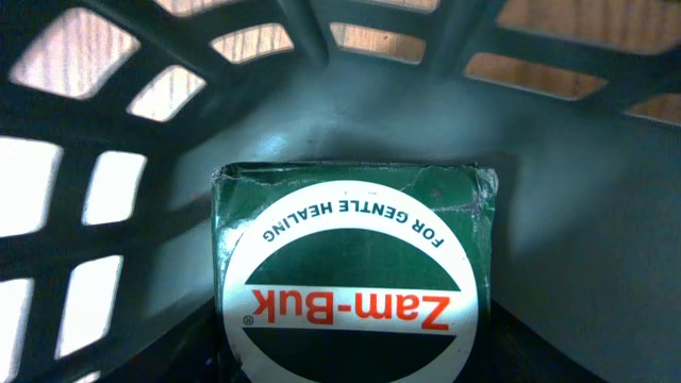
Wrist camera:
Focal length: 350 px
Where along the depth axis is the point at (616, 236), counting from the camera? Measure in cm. 12.0 cm.
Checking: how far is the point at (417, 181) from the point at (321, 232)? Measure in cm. 2.3 cm.
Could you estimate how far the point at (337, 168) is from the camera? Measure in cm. 7.6 cm.
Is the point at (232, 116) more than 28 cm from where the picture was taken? No.
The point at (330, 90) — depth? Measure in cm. 13.1 cm.
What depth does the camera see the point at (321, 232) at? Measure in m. 0.075 m.
